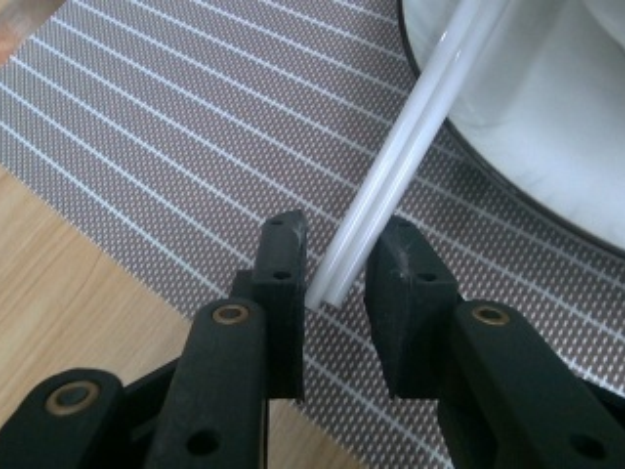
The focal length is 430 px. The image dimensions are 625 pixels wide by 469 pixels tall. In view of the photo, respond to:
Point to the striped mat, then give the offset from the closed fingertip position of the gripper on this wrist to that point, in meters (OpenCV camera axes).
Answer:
[176,126], offset (-0.055, -0.047, 0.040)

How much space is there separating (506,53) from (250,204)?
0.295 ft

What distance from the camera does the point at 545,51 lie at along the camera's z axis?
129mm

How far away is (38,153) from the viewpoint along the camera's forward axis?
0.160m

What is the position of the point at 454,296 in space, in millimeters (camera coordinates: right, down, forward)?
(25, 11, 75)

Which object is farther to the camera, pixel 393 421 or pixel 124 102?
pixel 124 102

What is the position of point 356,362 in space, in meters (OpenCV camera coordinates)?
(0.012, 0.035, 0.116)

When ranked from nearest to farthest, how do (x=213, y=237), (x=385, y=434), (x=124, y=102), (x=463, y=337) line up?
(x=463, y=337)
(x=385, y=434)
(x=213, y=237)
(x=124, y=102)

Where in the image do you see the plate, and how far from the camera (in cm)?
(567, 184), 11.4 cm

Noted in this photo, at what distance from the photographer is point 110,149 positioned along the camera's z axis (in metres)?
0.155

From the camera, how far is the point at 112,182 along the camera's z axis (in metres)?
0.149

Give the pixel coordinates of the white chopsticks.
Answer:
(401,163)

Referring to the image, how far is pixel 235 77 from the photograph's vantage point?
158 millimetres

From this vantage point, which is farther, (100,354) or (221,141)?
(221,141)

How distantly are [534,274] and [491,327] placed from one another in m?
0.059

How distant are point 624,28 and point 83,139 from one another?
0.169 m

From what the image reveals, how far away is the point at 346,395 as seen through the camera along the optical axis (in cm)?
11.4

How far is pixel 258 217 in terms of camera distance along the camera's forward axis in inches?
5.35

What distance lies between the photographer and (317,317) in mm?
121

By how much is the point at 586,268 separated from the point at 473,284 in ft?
0.097
